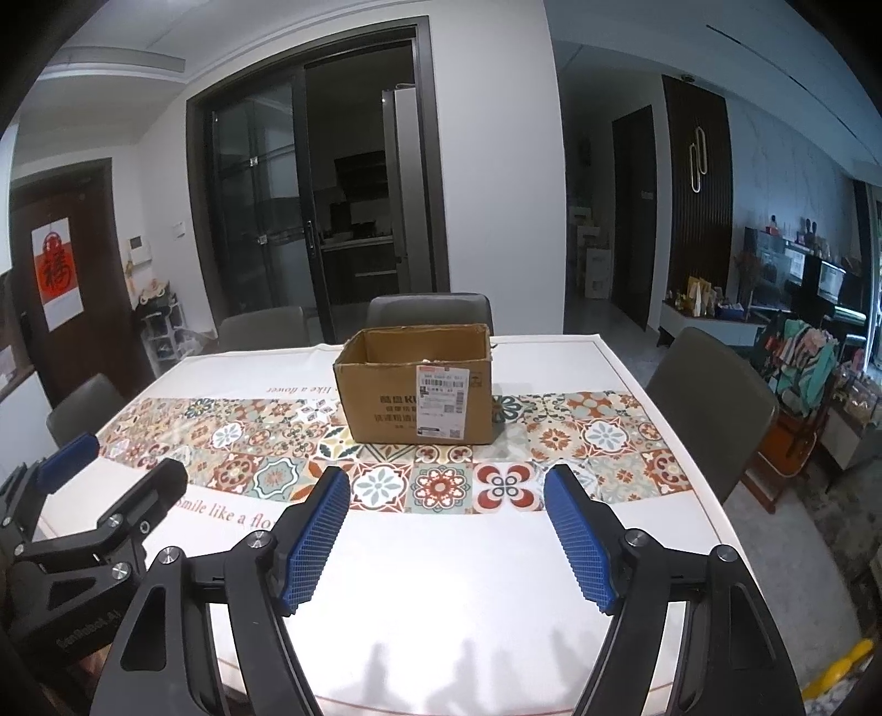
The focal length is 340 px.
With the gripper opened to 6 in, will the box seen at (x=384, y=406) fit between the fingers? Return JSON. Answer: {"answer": false}
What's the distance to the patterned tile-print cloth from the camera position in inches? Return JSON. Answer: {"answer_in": 21.8}
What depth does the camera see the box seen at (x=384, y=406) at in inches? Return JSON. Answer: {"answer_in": 20.1}
